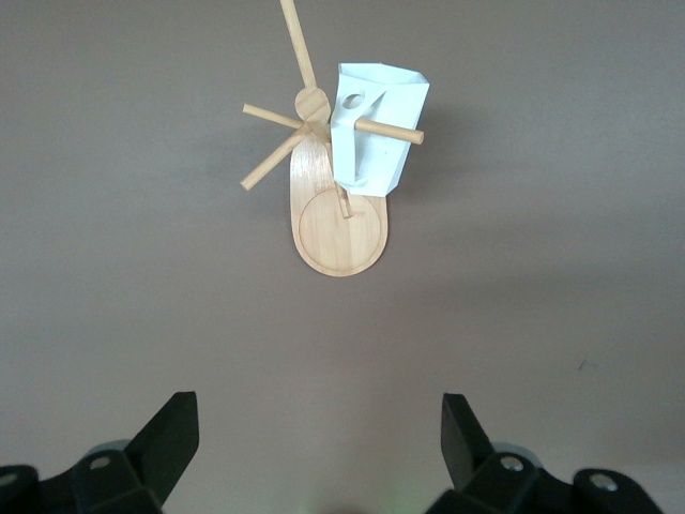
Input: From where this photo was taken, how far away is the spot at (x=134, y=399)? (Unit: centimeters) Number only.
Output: 67.1
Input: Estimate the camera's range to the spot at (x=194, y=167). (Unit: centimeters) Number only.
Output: 60.3
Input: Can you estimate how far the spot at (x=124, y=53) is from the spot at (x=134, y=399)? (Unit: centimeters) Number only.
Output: 52.8
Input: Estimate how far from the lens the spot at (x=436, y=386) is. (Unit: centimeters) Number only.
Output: 64.7
